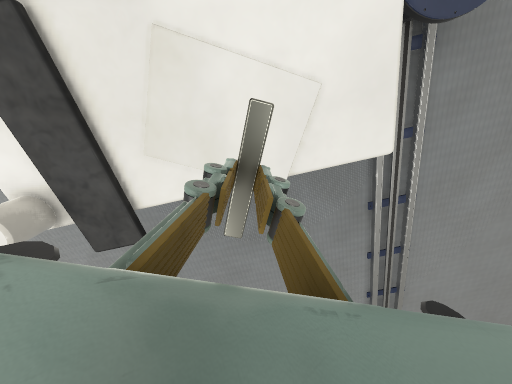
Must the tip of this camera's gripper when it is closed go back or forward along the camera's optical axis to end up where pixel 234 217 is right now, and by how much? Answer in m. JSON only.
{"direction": "forward", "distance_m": 0.035}

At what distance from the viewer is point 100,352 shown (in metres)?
0.020

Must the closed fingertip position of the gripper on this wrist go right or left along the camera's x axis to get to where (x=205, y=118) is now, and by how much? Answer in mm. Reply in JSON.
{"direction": "left", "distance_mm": 85}

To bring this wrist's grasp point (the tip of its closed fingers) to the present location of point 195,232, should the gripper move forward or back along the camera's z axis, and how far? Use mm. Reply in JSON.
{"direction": "back", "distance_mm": 94}

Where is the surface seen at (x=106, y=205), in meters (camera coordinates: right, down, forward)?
(-0.318, 0.029, 0.393)

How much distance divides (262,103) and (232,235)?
0.163 m

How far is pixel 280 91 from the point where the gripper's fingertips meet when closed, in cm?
23.0

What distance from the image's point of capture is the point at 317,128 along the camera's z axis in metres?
0.370

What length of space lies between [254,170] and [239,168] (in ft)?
0.056

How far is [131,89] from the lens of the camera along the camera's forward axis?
13.11 inches

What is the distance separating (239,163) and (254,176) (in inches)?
0.90

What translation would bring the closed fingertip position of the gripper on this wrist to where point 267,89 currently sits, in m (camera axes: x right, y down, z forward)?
(0.032, -0.176, 0.138)

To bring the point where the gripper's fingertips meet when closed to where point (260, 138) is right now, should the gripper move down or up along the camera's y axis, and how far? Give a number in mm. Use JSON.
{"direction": "up", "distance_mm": 46}

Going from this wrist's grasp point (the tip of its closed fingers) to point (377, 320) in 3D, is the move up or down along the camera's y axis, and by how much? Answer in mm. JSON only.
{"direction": "down", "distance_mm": 33}

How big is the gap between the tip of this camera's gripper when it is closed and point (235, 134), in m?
0.197

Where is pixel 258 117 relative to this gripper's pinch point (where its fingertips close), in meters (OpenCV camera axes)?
(0.014, -0.065, -0.010)

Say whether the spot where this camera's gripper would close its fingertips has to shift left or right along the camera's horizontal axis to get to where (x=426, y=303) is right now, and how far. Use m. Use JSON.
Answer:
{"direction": "right", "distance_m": 0.052}

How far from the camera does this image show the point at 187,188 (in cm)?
11.6

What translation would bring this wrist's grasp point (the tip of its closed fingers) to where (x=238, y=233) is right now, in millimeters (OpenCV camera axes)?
(-12, 66, 45)

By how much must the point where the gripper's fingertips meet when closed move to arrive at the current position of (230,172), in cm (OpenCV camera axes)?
(-1.1, -0.6, -3.5)
